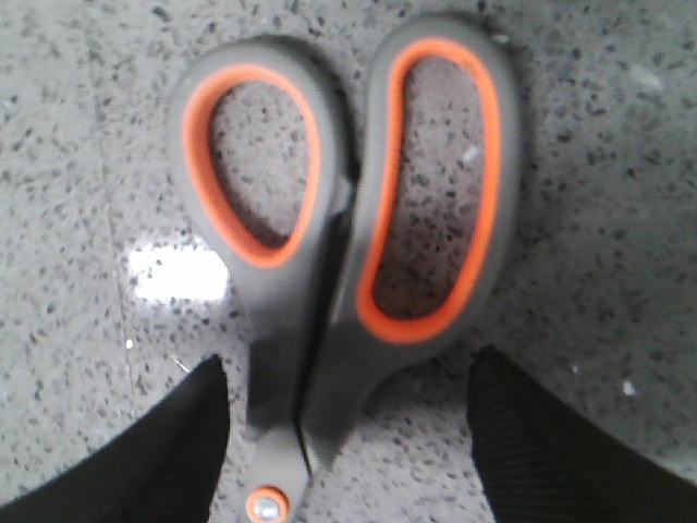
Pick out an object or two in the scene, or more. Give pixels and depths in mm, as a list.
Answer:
- scissors [338, 250]: 121 mm

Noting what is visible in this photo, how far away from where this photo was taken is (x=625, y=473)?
0.069 metres

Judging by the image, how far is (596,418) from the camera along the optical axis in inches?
5.06

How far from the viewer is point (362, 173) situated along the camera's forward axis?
0.116 m

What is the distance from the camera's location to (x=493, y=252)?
11.3 centimetres

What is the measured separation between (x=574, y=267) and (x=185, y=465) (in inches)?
3.57

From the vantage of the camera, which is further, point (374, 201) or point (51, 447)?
point (51, 447)

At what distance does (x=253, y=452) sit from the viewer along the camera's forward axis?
0.142m

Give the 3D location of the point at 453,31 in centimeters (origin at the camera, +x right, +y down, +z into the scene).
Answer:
(2.0, -4.3, 10.6)

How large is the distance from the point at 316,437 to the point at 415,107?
0.263ft

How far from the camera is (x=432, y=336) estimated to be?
0.118 m

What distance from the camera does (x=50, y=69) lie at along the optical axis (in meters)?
0.129

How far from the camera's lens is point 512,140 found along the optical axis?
0.110 m

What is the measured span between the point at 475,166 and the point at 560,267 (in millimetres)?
30

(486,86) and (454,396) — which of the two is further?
(454,396)

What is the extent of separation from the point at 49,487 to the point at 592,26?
0.415 ft

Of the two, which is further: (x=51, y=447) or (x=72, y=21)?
(x=51, y=447)

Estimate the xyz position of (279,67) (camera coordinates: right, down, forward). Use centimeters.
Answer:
(-1.5, -3.8, 11.1)
